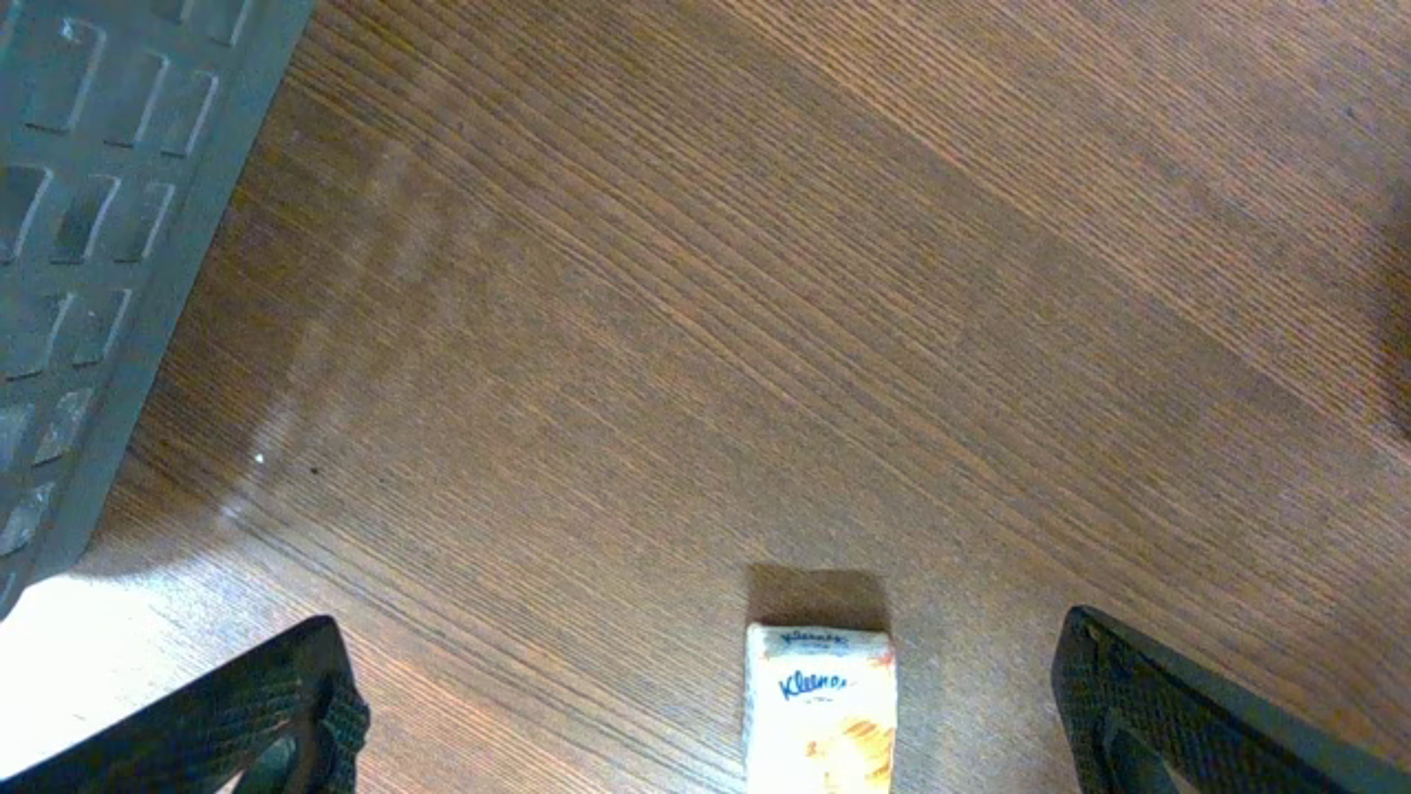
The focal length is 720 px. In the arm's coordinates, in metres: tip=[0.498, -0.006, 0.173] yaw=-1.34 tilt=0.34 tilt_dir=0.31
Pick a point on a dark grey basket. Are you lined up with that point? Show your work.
Dark grey basket: pixel (139, 78)
Spot straight below the gripper: (717, 429)
Offset right in the picture ≈ -0.159 m
Offset up in the picture ≈ 0.107 m
Picture right, in the arm's axes = (cos(yaw), sin(yaw)) = (cos(-1.34), sin(-1.34)) = (0.229, -0.973)
Picture up, in the arm's axes = (-sin(yaw), cos(yaw)) = (0.973, 0.229)
Move = offset right × picture right + offset up × picture up = -0.159 × (0.229, -0.973) + 0.107 × (0.973, 0.229) = (0.068, 0.179) m
New position = tip + move = (0.498, -0.006) + (0.068, 0.179) = (0.566, 0.173) m
Length of the move = √(0.068² + 0.179²) = 0.191 m
Lined up (within 0.02 m)? 0.191 ≥ 0.02, so no
